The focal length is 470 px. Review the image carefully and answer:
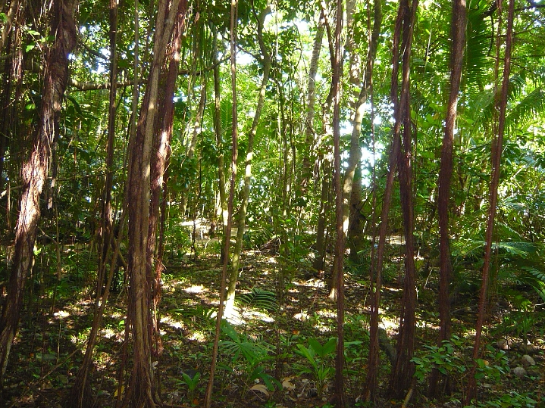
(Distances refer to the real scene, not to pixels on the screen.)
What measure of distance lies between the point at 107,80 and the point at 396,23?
3.25 metres

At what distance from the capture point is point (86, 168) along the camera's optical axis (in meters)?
4.87

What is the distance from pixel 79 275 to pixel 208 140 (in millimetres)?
2353

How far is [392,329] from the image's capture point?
4.99 m

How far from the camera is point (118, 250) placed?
271 cm

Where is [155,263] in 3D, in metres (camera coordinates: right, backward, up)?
(-0.95, -3.81, -0.48)

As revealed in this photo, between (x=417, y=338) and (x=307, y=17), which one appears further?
(x=307, y=17)

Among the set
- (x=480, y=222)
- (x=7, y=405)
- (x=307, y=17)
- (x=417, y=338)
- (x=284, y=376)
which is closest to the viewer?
(x=7, y=405)

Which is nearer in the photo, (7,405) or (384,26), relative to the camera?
(7,405)

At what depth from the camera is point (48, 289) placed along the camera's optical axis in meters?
5.18

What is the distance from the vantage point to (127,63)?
4.37 meters

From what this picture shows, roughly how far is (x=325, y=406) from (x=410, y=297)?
914 millimetres

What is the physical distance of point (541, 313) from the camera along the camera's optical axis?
14.5ft

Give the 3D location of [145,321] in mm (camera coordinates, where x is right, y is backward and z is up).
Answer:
(-718, -2669, -666)

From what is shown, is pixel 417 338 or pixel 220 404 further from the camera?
pixel 417 338

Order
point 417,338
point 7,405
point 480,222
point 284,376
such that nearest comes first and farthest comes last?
point 7,405, point 284,376, point 417,338, point 480,222

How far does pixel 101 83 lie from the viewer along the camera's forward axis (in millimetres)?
4982

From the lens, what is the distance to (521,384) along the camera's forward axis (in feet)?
12.4

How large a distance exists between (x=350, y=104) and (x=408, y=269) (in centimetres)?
456

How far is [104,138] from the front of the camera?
19.2 ft

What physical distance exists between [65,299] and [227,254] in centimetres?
362

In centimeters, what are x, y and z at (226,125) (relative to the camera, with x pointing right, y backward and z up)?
(-83, -842, 142)

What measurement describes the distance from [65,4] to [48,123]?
0.83m
